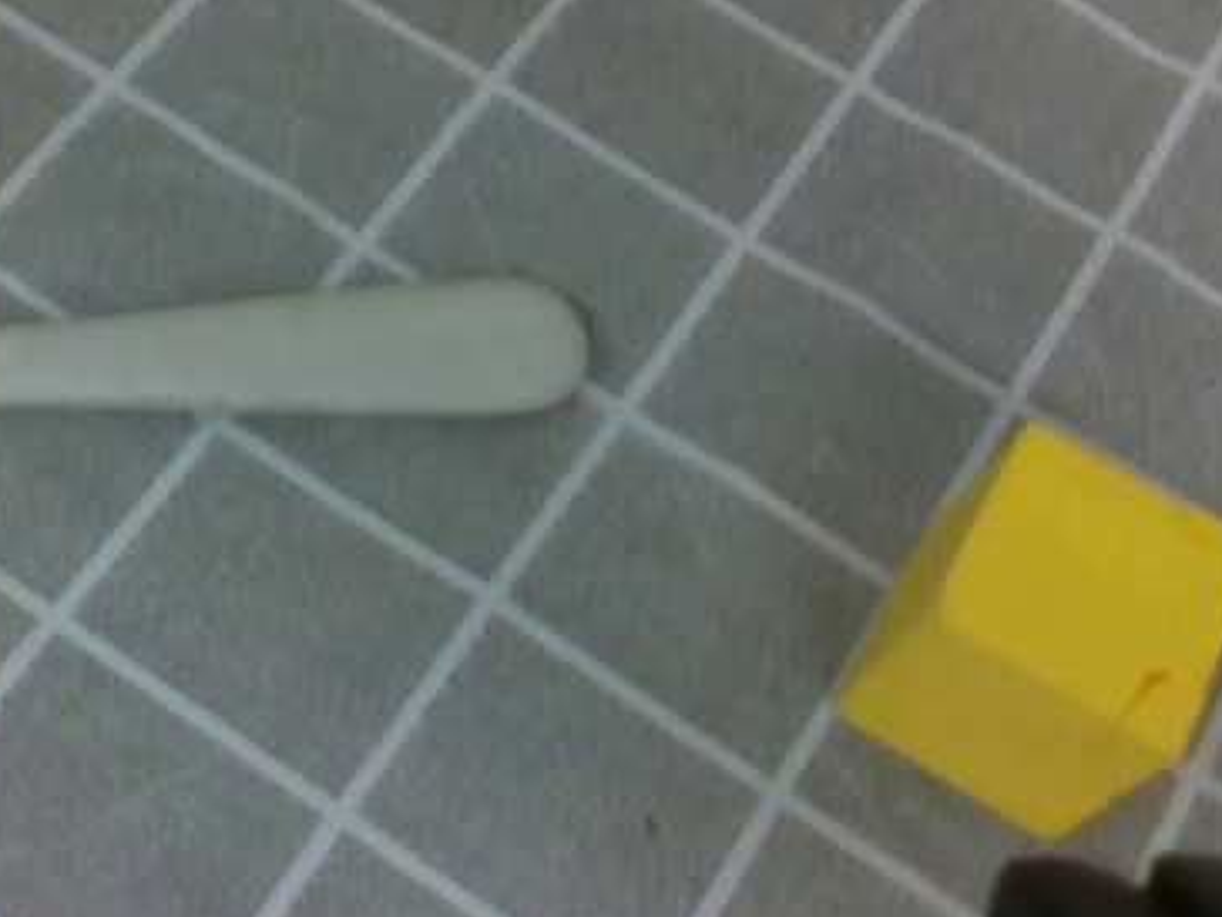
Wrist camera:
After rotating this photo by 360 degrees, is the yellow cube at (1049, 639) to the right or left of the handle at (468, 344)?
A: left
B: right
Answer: B: right
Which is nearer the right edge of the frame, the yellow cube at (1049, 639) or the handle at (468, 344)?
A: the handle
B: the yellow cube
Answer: B: the yellow cube
